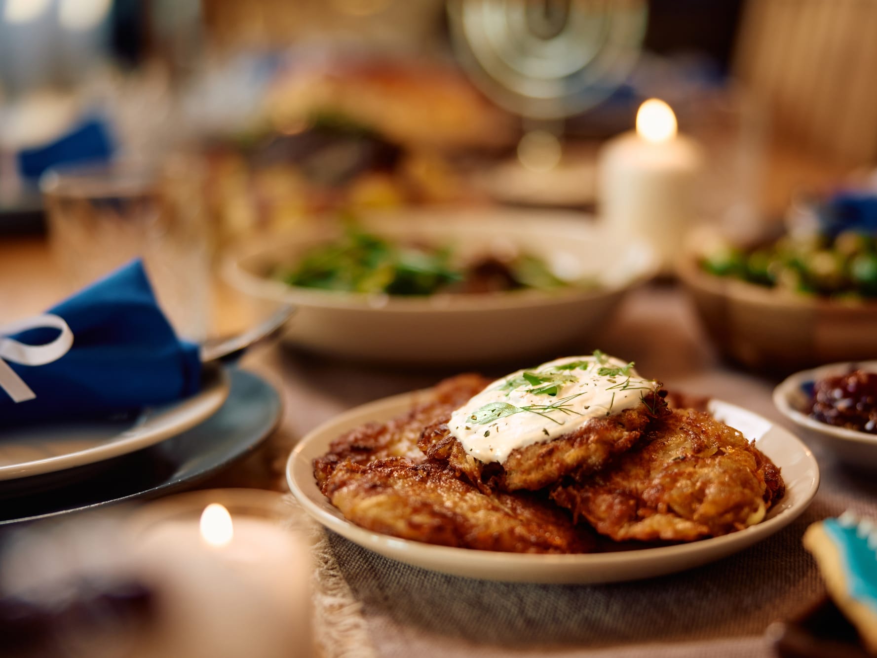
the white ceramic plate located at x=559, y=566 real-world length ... 19 cm
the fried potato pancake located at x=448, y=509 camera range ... 50 cm
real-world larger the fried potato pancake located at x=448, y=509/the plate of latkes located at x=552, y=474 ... the plate of latkes
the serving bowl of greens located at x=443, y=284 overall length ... 27 cm
